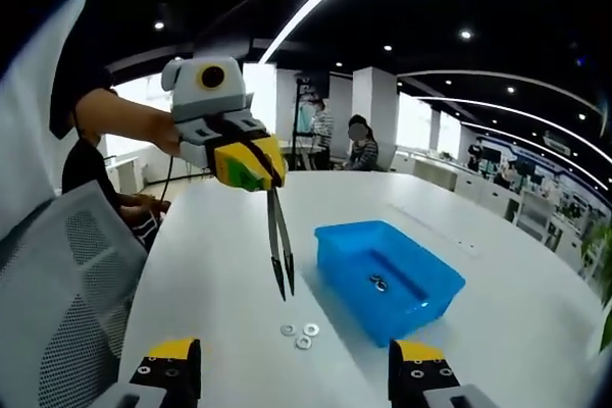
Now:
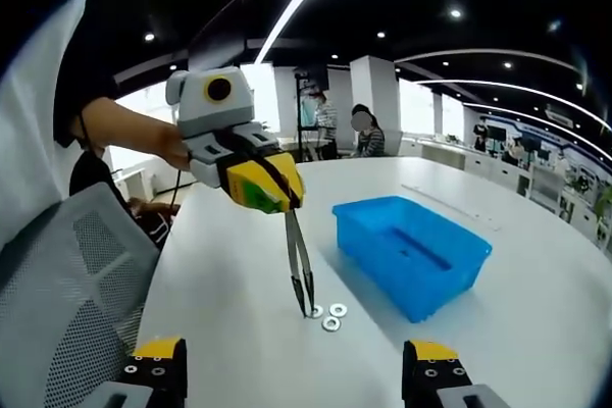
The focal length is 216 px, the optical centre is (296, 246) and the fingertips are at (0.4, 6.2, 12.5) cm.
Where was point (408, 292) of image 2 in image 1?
[378, 318]
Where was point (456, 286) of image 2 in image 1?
[426, 315]
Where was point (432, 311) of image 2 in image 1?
[401, 338]
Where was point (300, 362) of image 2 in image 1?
[273, 374]
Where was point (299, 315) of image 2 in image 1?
[274, 329]
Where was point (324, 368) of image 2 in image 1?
[294, 383]
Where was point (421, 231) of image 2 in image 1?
[399, 257]
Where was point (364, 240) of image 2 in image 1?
[343, 264]
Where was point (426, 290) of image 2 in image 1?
[396, 317]
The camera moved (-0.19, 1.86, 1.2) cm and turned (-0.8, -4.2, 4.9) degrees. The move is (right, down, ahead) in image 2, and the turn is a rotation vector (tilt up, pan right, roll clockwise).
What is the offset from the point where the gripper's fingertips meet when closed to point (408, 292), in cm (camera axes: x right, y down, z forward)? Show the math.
Match in image 1: (378, 318)
Lens distortion: too large to triangulate
Depth: about 16.2 cm
Right of the camera: about 9.4 cm
Down from the camera: about 3.9 cm
From the fingertips = (right, down, depth) - fingertips = (9.4, 3.9, 16.2) - (0.4, 6.2, 12.5) = (9.0, -2.3, 3.7) cm
Would closing now pinch that exact spot? no
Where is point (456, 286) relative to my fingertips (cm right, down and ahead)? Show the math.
Match in image 1: (426, 315)
Lens distortion: too large to triangulate
Depth: about 15.2 cm
Right of the camera: about 14.3 cm
Down from the camera: about 3.6 cm
From the fingertips = (right, down, depth) - fingertips = (14.3, 3.6, 15.2) - (0.4, 6.2, 12.5) = (13.9, -2.6, 2.7) cm
Would closing now pinch that exact spot? no
